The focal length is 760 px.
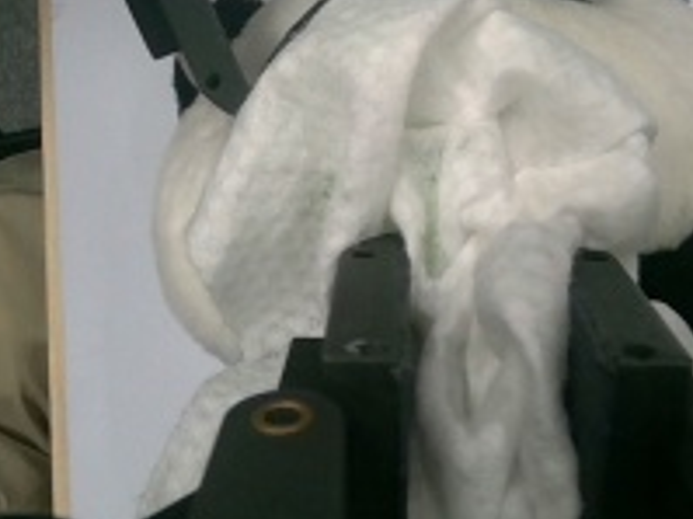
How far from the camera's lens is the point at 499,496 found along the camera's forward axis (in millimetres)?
81

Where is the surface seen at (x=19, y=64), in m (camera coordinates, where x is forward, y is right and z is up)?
(1.104, -0.465, 0.280)

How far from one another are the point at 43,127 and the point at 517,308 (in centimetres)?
22.2

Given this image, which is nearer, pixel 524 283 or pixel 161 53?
pixel 524 283

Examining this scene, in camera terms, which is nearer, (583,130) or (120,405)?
(583,130)

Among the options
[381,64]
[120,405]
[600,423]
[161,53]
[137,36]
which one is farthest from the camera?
[137,36]

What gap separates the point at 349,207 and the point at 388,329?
0.089ft

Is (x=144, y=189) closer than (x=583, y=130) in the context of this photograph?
No

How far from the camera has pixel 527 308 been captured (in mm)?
87

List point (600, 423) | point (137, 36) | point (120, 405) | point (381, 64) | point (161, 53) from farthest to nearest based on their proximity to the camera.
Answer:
point (137, 36) > point (120, 405) > point (161, 53) > point (381, 64) > point (600, 423)

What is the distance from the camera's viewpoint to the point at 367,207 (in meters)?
0.101

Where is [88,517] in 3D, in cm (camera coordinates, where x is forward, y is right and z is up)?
(21.8, -7.2, -7.2)

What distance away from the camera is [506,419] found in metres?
0.083

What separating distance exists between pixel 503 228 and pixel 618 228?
18 millimetres

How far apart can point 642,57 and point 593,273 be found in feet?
0.178

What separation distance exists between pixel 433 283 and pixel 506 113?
28 mm

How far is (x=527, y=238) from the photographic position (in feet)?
0.308

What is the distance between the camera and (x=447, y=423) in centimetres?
8.5

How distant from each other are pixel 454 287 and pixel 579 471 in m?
0.026

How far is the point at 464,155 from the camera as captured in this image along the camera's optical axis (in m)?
0.100

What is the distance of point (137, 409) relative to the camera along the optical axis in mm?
227

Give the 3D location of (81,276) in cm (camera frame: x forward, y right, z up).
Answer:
(24.3, -8.2, -0.5)

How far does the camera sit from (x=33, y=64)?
3.613 ft
